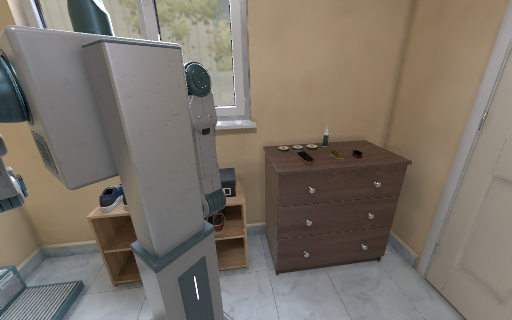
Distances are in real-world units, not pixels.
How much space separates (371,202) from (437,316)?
69.7cm

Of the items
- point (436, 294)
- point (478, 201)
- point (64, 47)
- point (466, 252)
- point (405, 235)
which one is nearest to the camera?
point (64, 47)

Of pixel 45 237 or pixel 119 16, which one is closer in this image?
pixel 45 237

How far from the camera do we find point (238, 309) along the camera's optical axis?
4.102 feet

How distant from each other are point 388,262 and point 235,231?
113.4cm

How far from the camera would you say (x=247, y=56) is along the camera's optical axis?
1.409 metres

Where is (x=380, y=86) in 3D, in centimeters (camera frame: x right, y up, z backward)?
(89.1, 52.6, -151.8)

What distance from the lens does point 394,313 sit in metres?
1.210

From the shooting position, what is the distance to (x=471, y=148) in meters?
1.079

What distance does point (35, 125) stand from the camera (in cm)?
39.0

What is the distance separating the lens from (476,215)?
108.6cm

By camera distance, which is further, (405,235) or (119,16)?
(119,16)

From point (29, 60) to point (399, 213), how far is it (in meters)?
1.976

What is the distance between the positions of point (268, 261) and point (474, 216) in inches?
48.35

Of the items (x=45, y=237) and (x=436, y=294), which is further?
(x=45, y=237)

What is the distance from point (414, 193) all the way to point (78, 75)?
70.56 inches

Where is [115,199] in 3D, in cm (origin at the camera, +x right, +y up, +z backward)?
(-85.3, -24.0, -128.8)

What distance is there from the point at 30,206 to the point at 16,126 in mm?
577

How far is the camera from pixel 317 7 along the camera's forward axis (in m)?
1.287

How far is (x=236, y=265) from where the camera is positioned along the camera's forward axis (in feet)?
4.878

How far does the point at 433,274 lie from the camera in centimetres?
134.5

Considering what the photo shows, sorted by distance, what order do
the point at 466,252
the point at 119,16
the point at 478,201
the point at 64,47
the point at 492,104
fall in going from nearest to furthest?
the point at 64,47, the point at 492,104, the point at 478,201, the point at 466,252, the point at 119,16

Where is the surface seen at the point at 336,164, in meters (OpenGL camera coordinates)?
(0.458, -0.026, -1.206)
